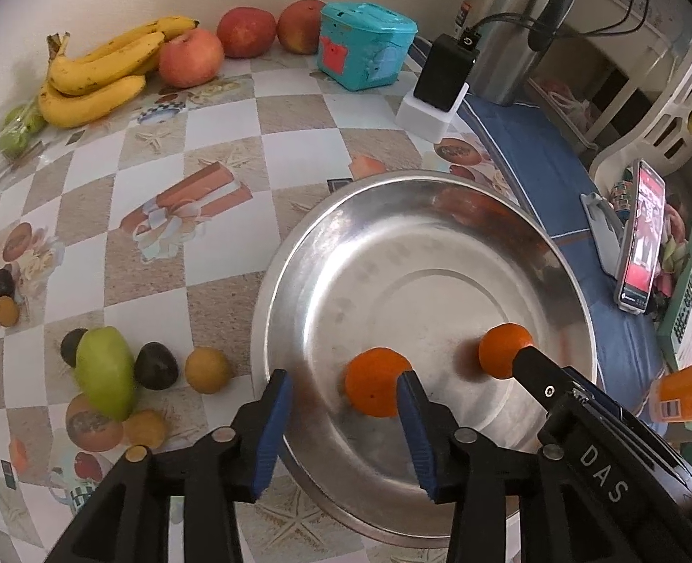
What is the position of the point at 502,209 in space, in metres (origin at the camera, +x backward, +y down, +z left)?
(-0.201, -0.055, -0.116)

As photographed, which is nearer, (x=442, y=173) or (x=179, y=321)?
(x=179, y=321)

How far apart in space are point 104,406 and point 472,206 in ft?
0.88

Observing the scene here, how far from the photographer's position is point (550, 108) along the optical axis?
1.236 ft

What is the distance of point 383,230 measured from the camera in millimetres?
201

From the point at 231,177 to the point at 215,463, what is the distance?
0.650 feet

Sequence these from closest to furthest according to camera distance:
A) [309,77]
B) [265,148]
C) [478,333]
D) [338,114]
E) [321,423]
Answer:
[321,423], [478,333], [265,148], [338,114], [309,77]

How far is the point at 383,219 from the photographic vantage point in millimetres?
199

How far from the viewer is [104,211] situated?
7.11 inches

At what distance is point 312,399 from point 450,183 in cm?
16.7

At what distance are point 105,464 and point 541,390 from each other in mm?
249

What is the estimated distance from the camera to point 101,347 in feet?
0.38

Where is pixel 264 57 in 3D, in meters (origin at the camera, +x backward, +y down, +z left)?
(-0.287, -0.275, 0.096)

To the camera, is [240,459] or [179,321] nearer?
[240,459]

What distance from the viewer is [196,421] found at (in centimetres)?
14.4

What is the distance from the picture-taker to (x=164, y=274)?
0.567 ft

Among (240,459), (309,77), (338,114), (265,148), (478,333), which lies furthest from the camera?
(309,77)

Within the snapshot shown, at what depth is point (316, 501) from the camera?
0.11 m

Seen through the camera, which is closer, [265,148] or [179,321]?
[179,321]

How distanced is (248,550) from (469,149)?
0.37 metres

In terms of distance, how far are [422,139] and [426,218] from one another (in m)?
0.10

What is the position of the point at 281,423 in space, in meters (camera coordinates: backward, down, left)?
(-0.095, 0.049, 0.022)

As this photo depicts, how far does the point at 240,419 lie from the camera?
0.09 metres
